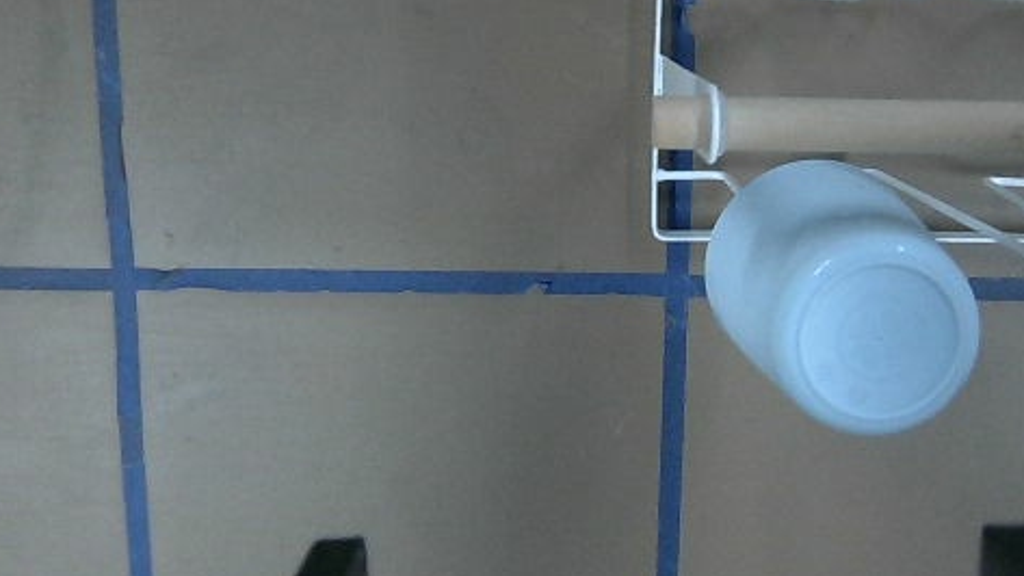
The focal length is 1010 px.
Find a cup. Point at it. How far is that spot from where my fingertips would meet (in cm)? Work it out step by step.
Where the fingertips would meet: at (667, 556), depth ~ 16.0 cm
Cup: at (832, 286), depth ~ 27.0 cm
Ahead = object depth - fingertip depth = 27.0 - 16.0 = 11.0 cm
Right of the fingertips ~ 5.2 cm
Down from the fingertips ~ -3.3 cm
Distance = sqrt(ahead**2 + right**2 + down**2) = sqrt(11.0**2 + 5.2**2 + (-3.3)**2) = 12.6 cm
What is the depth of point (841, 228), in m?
0.279
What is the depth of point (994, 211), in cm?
42.7
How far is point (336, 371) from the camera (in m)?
0.440
